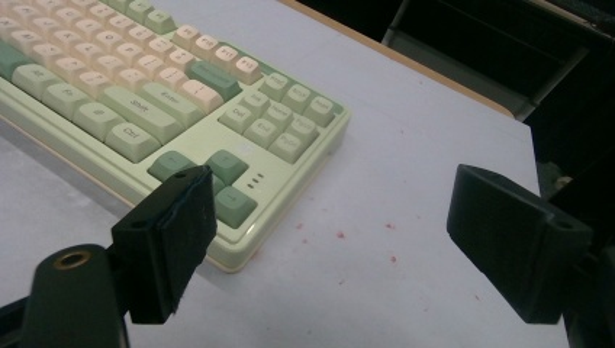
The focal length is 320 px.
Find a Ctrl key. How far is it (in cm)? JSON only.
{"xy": [129, 139], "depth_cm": 16.6}
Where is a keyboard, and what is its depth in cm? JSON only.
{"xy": [148, 100], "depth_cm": 19.3}
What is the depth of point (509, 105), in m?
1.52
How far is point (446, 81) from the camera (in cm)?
46.7
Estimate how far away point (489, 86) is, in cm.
151.8
